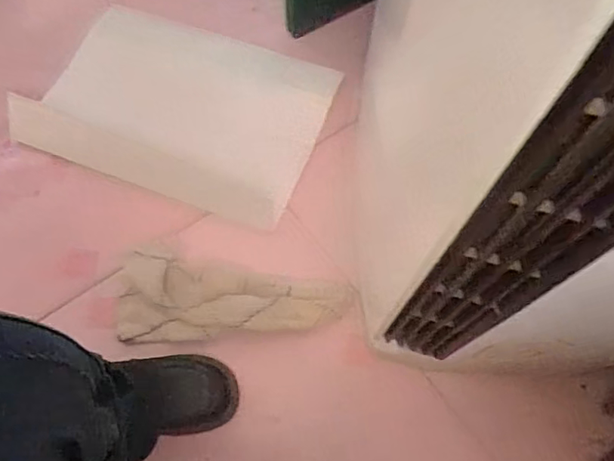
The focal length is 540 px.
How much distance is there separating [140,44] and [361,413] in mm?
716

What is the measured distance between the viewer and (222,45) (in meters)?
0.96

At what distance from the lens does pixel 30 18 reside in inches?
41.32

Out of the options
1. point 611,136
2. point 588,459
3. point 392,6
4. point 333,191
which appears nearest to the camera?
point 611,136

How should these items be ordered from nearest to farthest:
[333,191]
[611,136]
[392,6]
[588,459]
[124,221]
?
[611,136] → [588,459] → [392,6] → [124,221] → [333,191]

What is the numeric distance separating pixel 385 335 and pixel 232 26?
94.7cm

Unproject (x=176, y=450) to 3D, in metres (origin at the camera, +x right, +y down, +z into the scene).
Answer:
(-0.166, 0.278, 0.677)

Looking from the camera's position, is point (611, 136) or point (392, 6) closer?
point (611, 136)

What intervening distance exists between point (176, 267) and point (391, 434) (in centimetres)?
36.5

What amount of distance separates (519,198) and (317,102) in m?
0.65

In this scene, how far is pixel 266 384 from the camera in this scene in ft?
2.36

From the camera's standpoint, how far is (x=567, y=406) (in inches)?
27.74

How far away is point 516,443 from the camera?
69.3cm

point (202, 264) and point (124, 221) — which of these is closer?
point (202, 264)

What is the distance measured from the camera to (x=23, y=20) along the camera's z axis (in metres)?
1.04

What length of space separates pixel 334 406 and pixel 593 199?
1.682ft

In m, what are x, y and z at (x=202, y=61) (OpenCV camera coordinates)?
(-0.191, -0.306, 0.969)

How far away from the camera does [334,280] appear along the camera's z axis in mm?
767

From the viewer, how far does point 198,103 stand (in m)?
0.99

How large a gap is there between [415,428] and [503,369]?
0.14m

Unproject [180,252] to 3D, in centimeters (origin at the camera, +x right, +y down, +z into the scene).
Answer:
(-18.2, 3.2, 76.6)

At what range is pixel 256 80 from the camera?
3.160 feet

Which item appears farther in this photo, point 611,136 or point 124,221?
point 124,221
